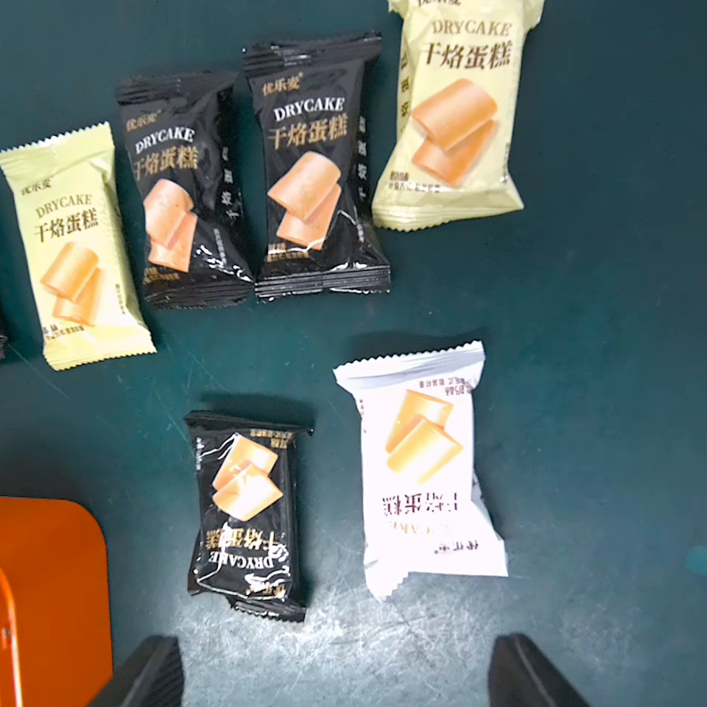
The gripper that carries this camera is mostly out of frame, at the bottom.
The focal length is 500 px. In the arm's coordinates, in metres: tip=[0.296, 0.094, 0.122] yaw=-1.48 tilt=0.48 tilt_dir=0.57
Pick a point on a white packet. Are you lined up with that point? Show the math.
White packet: pixel (428, 470)
Going straight down, the gripper lands at: (375, 521)
Error right in the image ≈ 0.020 m
Error up in the image ≈ 0.020 m
Image right, in the arm's axes = (cos(yaw), sin(yaw)) = (cos(-1.48), sin(-1.48)) = (0.091, -0.996)
Image up, in the arm's axes = (-sin(yaw), cos(yaw)) = (0.996, 0.091)
Move = error right × image right + error up × image up = 0.020 × (0.091, -0.996) + 0.020 × (0.996, 0.091) = (0.022, -0.018) m
New position = tip + move = (0.296, 0.094) + (0.022, -0.018) = (0.318, 0.076) m
Distance to move = √(0.022² + (-0.018)²) = 0.028 m
Lined up (within 0.02 m)? 0.028 ≥ 0.02, so no
